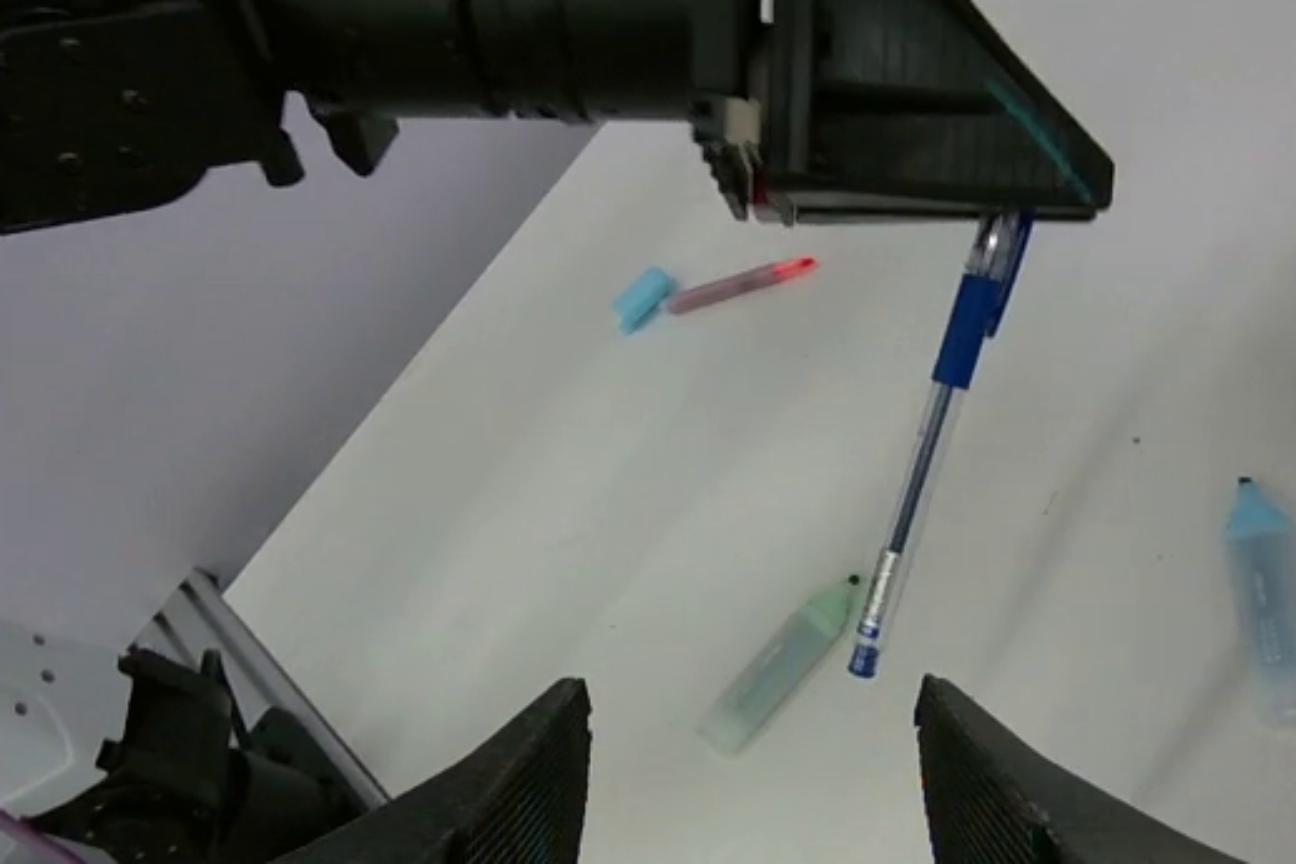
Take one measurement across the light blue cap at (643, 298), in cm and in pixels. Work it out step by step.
Real size ≈ 4.3 cm
Endpoints: (620, 322), (668, 274)
Size in the image = √((668 - 620)² + (322 - 274)²) = 68 px
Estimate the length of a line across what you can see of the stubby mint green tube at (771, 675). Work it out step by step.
Real size ≈ 10.2 cm
Endpoints: (711, 744), (858, 579)
Size in the image = √((858 - 711)² + (744 - 579)²) = 221 px
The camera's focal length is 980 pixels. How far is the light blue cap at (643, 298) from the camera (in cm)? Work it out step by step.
Distance = focal length · real size / size in the image = 980 · 4.3 / 68 = 62.0 cm
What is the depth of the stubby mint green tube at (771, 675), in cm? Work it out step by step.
Distance = focal length · real size / size in the image = 980 · 10.2 / 221 = 45.2 cm
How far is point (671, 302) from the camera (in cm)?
62.2
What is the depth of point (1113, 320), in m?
0.464
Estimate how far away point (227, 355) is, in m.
0.716
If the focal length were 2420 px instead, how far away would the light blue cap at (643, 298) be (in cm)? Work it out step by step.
Distance = focal length · real size / size in the image = 2420 · 4.3 / 68 = 153.0 cm
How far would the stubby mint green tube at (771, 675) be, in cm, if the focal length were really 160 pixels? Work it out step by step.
Distance = focal length · real size / size in the image = 160 · 10.2 / 221 = 7.4 cm
